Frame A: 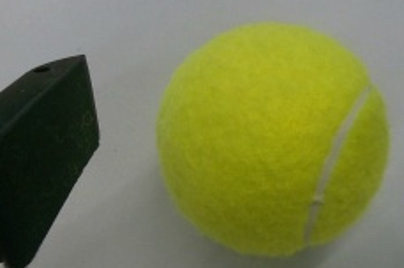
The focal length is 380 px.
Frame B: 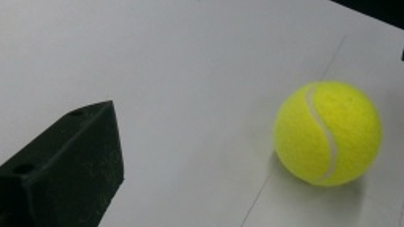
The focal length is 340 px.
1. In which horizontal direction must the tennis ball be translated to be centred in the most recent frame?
Left
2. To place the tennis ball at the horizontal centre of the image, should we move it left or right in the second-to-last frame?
Left
